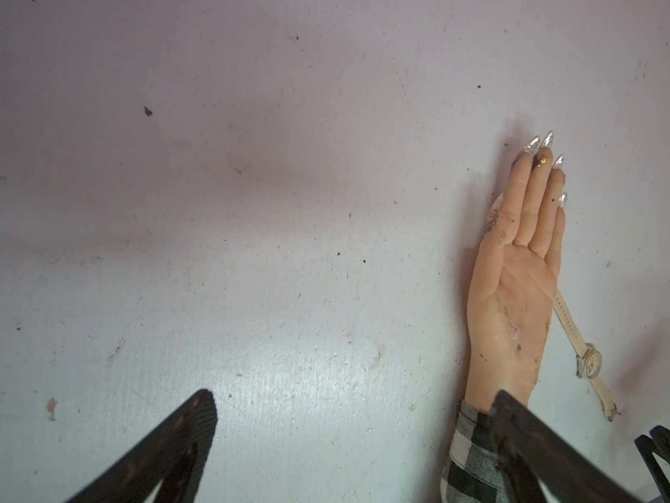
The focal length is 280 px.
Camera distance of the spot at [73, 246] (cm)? The z-distance from the camera to the spot at [73, 246] is 13.6cm.
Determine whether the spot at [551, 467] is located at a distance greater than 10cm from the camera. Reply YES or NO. NO
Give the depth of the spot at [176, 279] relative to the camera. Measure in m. Seen from the camera, the spot at [176, 279] lies at a depth of 0.152m.
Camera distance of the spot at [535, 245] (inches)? From the lens, the spot at [535, 245] is about 8.5in away.
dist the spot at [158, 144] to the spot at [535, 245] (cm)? The estimated distance from the spot at [535, 245] to the spot at [158, 144] is 26.2cm.
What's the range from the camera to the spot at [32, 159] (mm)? In this image, the depth of the spot at [32, 159] is roughly 128mm.
